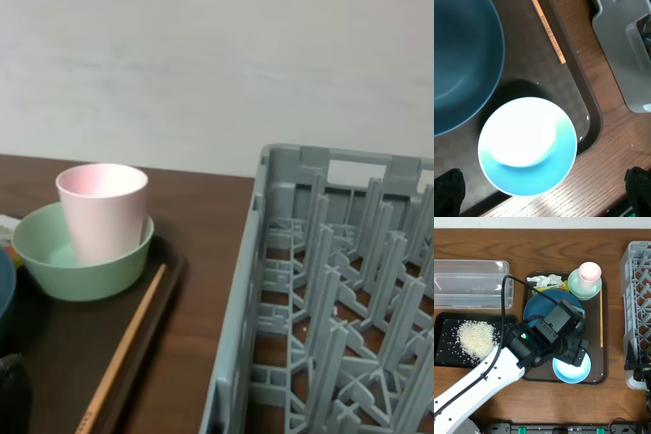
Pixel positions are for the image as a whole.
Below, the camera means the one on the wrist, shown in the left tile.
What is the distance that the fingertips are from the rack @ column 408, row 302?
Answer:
Around 8.0 inches, I'd say.
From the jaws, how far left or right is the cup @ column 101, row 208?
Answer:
Looks like 4.1 inches left.
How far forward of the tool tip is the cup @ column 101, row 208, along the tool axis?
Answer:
That'd be 9.5 inches.
